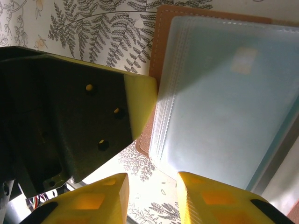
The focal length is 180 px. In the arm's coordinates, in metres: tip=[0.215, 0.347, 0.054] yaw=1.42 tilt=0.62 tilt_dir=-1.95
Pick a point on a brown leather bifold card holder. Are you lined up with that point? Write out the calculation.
Brown leather bifold card holder: at (161, 28)
Where the gripper would land if lowered straight down: (178, 156)
Offset right in the picture ~ -0.017 m
Offset up in the picture ~ 0.077 m
Picture right, in the arm's axes = (cos(yaw), sin(yaw)) = (cos(1.42), sin(1.42)) = (0.150, 0.989)
Picture up, in the arm's axes = (-sin(yaw), cos(yaw)) = (-0.989, 0.150)
Move = offset right * picture right + offset up * picture up = -0.017 * (0.150, 0.989) + 0.077 * (-0.989, 0.150) = (-0.079, -0.005) m
Goal = tip + move = (0.215, 0.347) + (-0.079, -0.005) = (0.136, 0.342) m
Distance to move = sqrt((-0.079)**2 + (-0.005)**2) = 0.079 m
Lined up (within 0.02 m)? 0.079 >= 0.02, so no
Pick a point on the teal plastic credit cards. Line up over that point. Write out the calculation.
Teal plastic credit cards: at (233, 93)
Where the gripper would land if lowered straight down: (178, 156)
Offset right in the picture ~ 0.029 m
Offset up in the picture ~ 0.045 m
Picture right, in the arm's axes = (cos(yaw), sin(yaw)) = (cos(1.42), sin(1.42)) = (0.150, 0.989)
Picture up, in the arm's axes = (-sin(yaw), cos(yaw)) = (-0.989, 0.150)
Move = offset right * picture right + offset up * picture up = 0.029 * (0.150, 0.989) + 0.045 * (-0.989, 0.150) = (-0.040, 0.035) m
Goal = tip + move = (0.215, 0.347) + (-0.040, 0.035) = (0.175, 0.382) m
Distance to move = sqrt((-0.040)**2 + 0.035**2) = 0.053 m
Lined up to begin with (within 0.02 m)? 0.053 >= 0.02, so no
